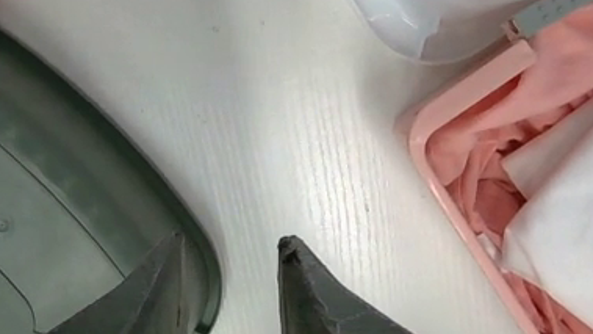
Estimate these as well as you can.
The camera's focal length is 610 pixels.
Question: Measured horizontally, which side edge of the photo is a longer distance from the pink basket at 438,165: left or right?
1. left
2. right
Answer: 1

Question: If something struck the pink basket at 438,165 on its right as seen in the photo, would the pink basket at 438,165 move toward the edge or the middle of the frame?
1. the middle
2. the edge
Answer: 1

